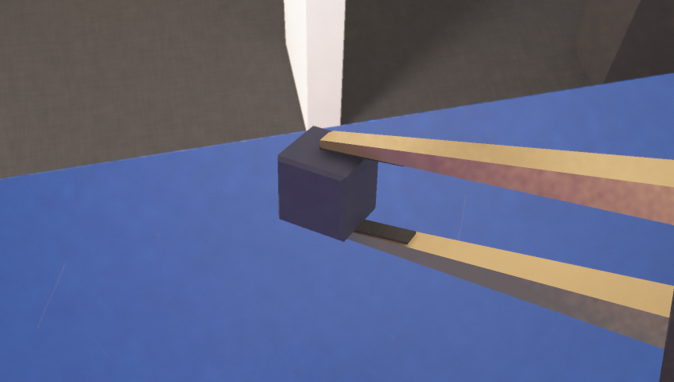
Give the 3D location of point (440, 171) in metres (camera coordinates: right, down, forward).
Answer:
(0.031, -0.006, 0.253)

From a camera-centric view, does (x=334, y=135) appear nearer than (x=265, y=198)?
Yes

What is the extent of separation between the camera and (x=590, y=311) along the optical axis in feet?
0.81

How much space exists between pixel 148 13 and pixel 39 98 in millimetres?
276

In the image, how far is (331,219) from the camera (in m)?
0.27

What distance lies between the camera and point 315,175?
0.27 m

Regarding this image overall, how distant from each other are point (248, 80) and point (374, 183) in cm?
133.7

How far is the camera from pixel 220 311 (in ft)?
1.25

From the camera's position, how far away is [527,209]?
41.1 cm

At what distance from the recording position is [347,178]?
0.869 feet

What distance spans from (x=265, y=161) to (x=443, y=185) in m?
0.09

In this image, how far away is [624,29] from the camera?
144.4 cm

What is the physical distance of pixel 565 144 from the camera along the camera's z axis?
0.43 m

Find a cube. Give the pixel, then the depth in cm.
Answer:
(324, 187), 26.8 cm

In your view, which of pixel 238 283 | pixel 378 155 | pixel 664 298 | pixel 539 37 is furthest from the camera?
pixel 539 37

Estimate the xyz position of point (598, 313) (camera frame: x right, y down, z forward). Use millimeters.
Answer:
(76, 36, 247)

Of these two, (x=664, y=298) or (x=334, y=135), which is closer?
(x=664, y=298)

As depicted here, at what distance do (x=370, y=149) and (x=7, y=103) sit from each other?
144.0 centimetres
